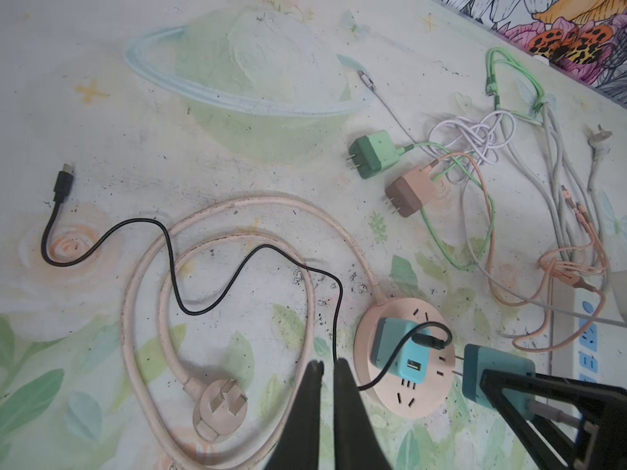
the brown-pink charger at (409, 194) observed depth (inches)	12
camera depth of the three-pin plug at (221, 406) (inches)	8
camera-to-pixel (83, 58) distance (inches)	10
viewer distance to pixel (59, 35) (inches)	10
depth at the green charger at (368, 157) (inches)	11
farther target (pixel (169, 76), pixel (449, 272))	pixel (449, 272)
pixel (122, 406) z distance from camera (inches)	8
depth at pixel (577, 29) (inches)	18
